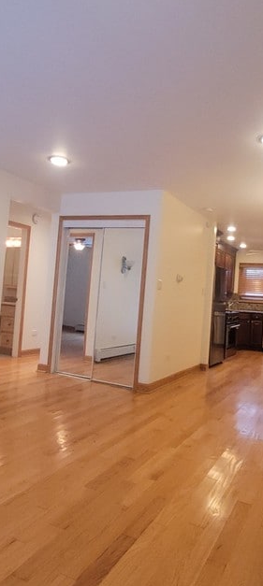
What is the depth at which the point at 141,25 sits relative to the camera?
6.20 feet

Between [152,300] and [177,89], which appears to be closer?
[177,89]

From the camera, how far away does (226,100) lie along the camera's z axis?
8.16ft

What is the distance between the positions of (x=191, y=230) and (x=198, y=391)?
2.28 meters

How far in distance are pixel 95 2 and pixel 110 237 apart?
3677 millimetres

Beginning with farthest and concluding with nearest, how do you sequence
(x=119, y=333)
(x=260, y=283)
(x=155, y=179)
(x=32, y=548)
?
(x=260, y=283) → (x=119, y=333) → (x=155, y=179) → (x=32, y=548)

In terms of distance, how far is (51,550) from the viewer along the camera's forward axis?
6.25ft

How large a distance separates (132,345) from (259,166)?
2717mm

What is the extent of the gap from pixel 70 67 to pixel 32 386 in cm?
362

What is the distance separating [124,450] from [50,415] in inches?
40.3

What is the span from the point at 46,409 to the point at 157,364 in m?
1.58

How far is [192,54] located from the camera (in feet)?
6.79

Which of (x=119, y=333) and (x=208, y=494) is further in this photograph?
(x=119, y=333)

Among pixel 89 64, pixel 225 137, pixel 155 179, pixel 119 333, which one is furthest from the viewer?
pixel 119 333

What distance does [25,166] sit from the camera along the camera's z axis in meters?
4.41

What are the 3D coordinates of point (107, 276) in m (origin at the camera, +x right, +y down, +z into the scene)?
(-0.32, -0.24, 5.50)

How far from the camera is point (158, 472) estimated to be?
2732 mm

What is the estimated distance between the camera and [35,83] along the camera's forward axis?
2563mm

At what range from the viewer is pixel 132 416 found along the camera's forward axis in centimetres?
393

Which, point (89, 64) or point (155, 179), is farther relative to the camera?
point (155, 179)

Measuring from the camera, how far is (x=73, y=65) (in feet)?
7.57

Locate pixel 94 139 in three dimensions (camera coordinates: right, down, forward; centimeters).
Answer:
(-31, -132, 338)

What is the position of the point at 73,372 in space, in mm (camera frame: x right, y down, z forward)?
(-793, 1095, 5678)
